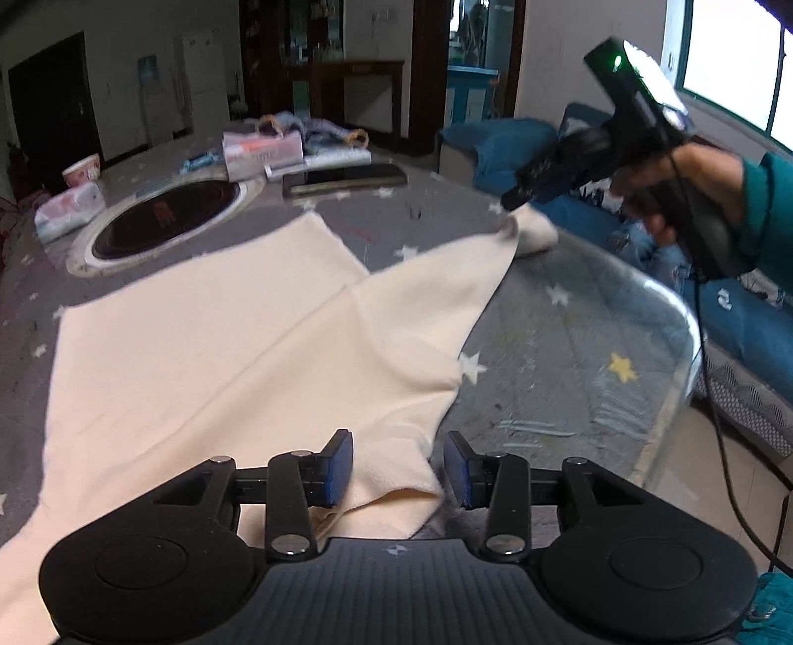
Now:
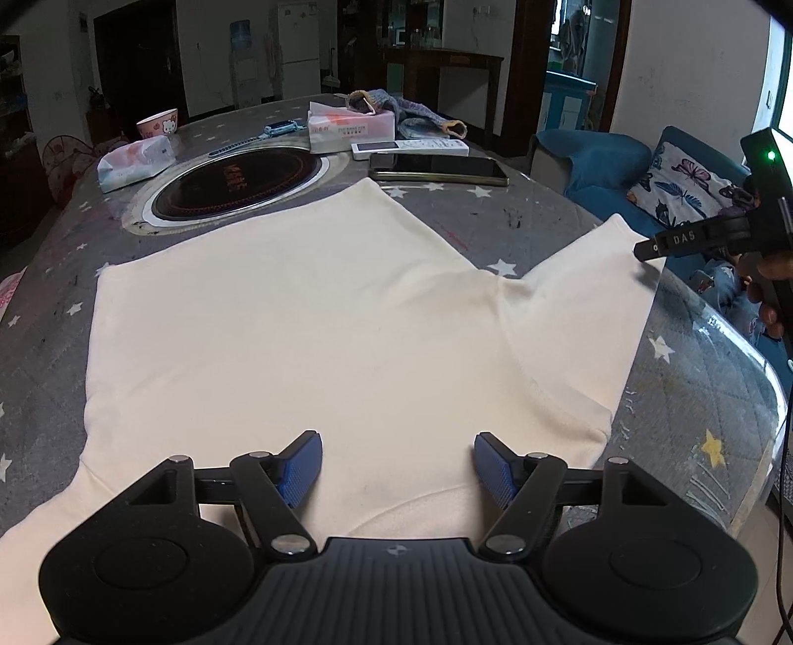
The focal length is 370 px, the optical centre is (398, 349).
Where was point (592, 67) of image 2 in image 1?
[493, 56]
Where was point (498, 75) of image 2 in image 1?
[400, 78]
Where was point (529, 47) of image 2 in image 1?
[429, 46]
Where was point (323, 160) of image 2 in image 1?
[241, 186]
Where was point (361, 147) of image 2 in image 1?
[273, 169]
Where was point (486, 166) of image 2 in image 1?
[388, 169]
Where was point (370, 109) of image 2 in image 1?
[279, 134]
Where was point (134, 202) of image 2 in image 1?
[74, 248]
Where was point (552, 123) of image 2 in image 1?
[458, 117]
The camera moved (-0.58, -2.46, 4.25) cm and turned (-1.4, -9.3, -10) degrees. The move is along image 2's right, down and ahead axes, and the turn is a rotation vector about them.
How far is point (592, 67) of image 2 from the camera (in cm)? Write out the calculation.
Same point in image 1: (493, 56)
Lens distortion: too large to triangulate
Depth ~ 254.9 cm
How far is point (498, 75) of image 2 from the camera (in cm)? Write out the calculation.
Same point in image 1: (400, 78)
Lens distortion: too large to triangulate
Depth ~ 197.8 cm
